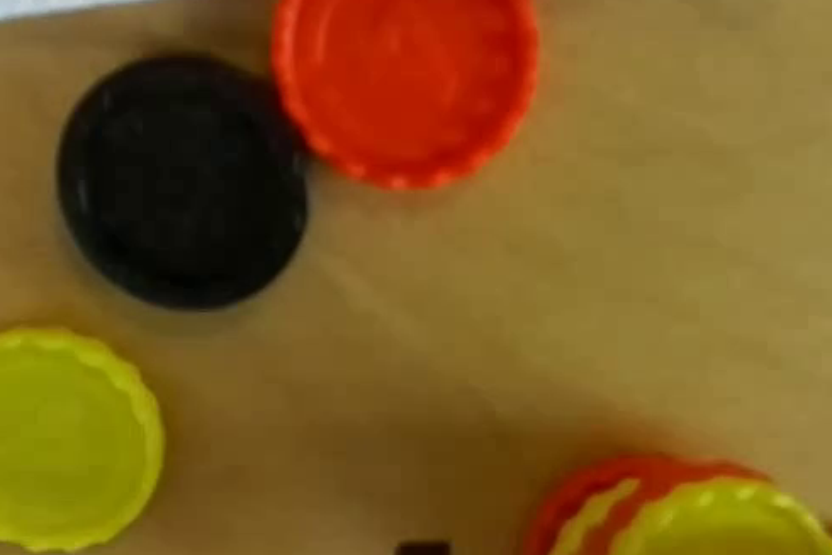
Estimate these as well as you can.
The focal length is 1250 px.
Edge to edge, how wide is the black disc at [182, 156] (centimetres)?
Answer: approx. 3.0 centimetres
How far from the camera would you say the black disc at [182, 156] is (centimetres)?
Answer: approx. 15.4 centimetres
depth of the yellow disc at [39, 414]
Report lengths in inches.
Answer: approx. 6.6 inches
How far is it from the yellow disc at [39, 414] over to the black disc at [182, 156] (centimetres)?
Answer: approx. 4.1 centimetres
